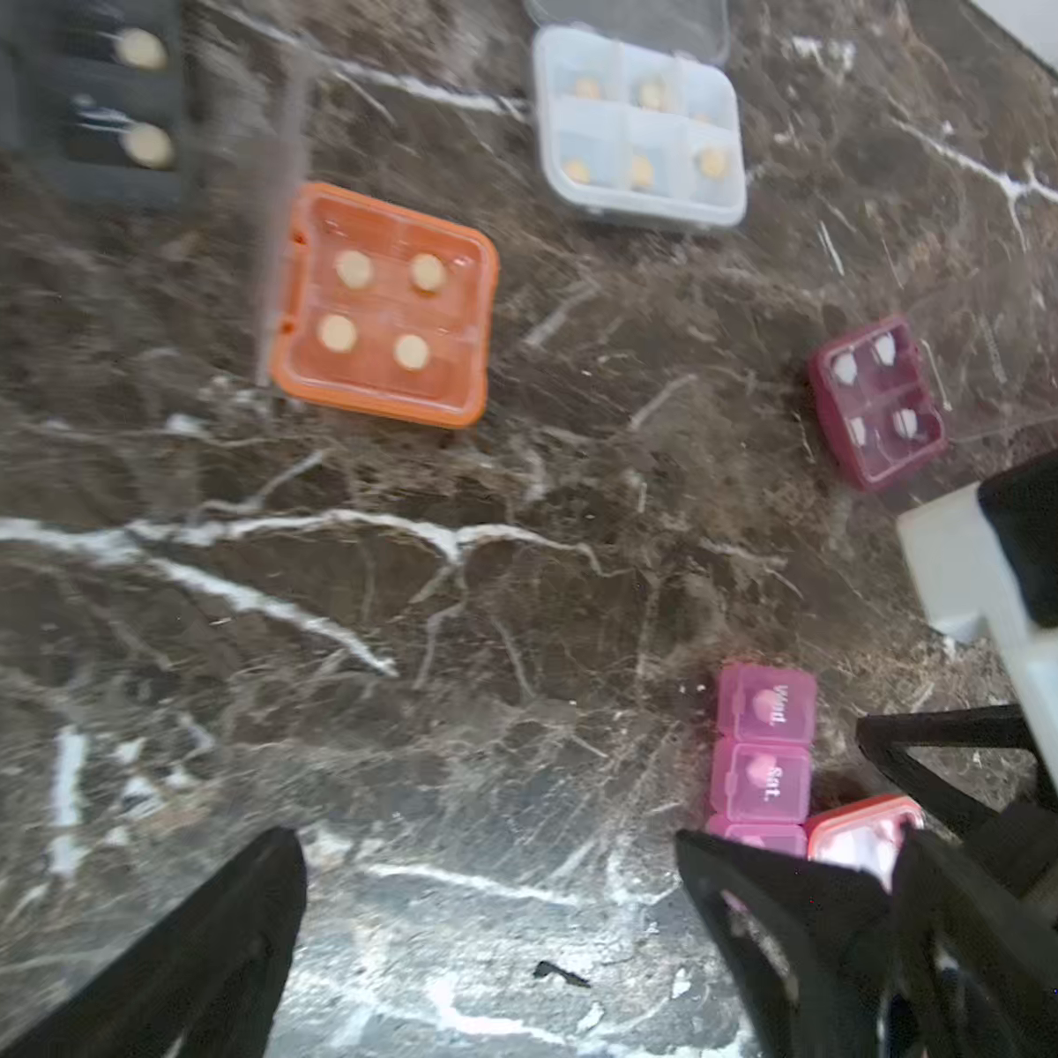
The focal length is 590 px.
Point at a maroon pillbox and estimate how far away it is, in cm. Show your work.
Pixel: (875, 402)
Edge pixels: (849, 333), (902, 474)
Size in the image = √((902 − 849)² + (474 − 333)²) = 151 px
Real size ≈ 6.9 cm
Depth = focal length × real size / size in the image = 590 × 6.9 / 151 = 27.0 cm
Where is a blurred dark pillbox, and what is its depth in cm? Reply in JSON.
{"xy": [97, 101], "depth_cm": 17.4}
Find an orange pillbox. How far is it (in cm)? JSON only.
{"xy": [391, 308], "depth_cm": 20.7}
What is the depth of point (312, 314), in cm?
19.3
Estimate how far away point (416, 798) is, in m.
0.206
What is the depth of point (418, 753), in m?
0.208
